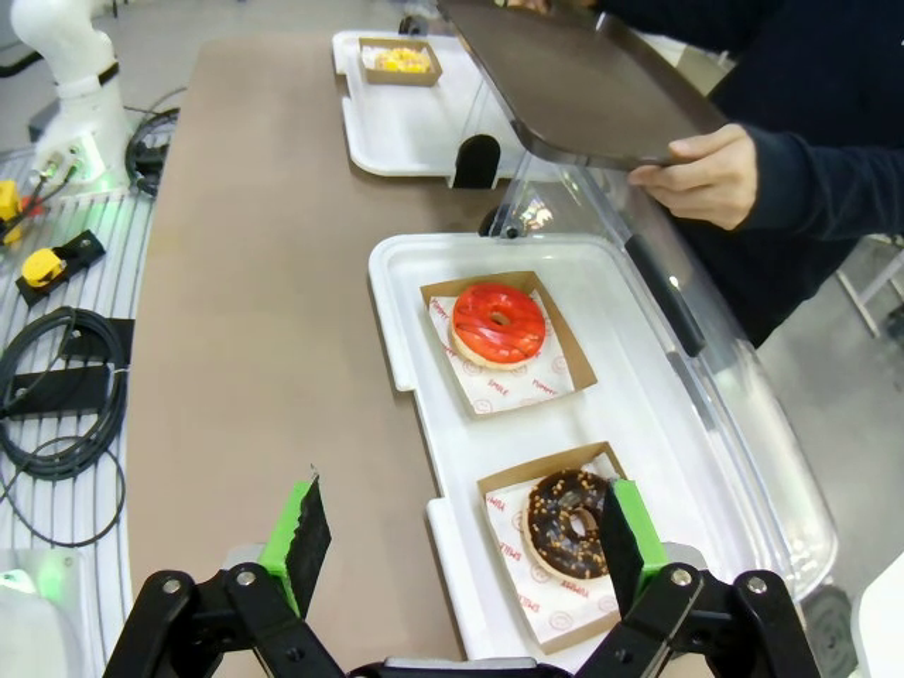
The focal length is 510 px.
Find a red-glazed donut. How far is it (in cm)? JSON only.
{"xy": [497, 321], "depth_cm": 47.8}
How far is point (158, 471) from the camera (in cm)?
36.3
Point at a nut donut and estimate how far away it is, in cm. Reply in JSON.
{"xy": [569, 495], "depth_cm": 39.1}
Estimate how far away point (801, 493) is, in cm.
26.0
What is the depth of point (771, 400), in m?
0.299
